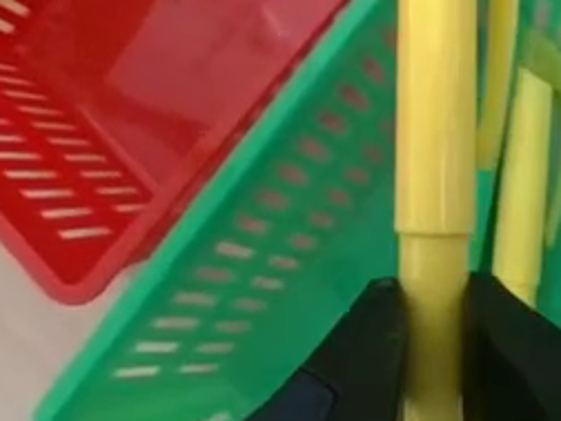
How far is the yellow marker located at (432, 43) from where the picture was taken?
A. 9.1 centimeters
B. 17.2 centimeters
A
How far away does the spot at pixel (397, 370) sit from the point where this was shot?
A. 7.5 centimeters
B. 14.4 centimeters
A
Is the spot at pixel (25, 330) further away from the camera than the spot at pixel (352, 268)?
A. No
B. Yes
B
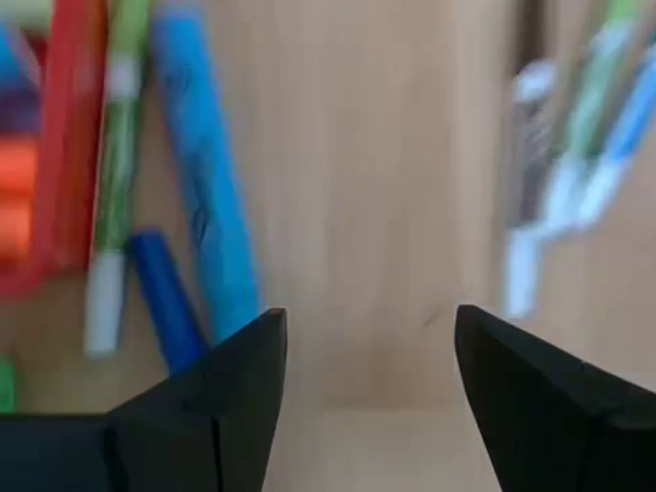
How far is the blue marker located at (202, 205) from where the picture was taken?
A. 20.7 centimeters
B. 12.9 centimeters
B
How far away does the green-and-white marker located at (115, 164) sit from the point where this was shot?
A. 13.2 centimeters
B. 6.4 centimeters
A
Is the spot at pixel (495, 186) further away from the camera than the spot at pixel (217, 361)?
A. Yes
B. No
A
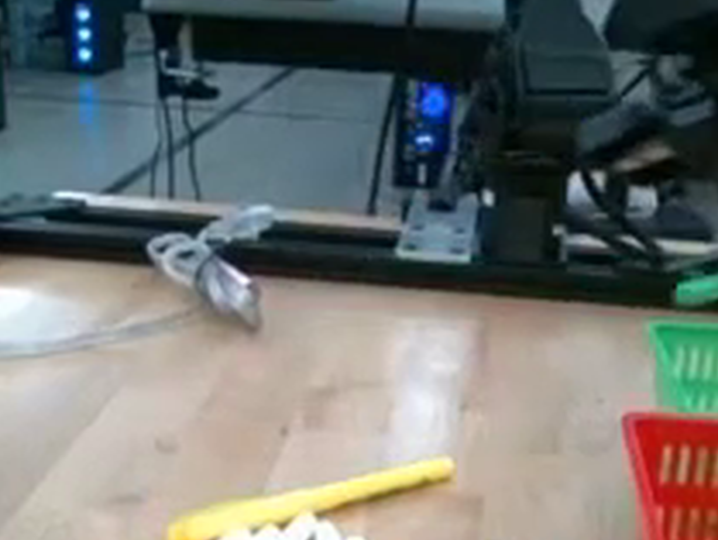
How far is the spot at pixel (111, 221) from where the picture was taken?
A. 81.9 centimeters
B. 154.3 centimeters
A
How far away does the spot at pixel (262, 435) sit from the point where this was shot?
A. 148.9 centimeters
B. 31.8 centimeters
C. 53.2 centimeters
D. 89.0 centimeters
C
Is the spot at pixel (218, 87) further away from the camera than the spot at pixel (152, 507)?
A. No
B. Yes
B
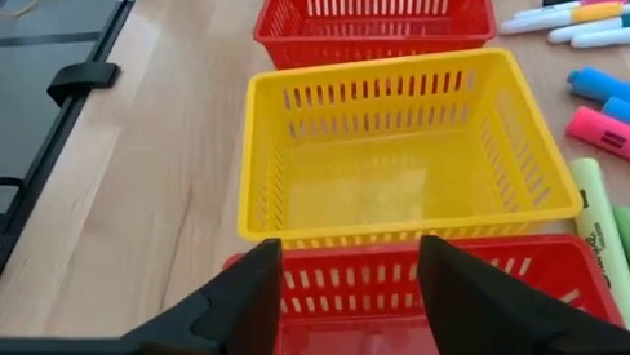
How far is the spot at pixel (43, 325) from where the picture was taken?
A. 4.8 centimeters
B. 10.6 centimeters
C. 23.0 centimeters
C
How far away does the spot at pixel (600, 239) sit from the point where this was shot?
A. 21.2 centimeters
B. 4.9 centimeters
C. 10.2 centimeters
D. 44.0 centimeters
A
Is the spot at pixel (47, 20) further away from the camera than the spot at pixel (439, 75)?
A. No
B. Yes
B
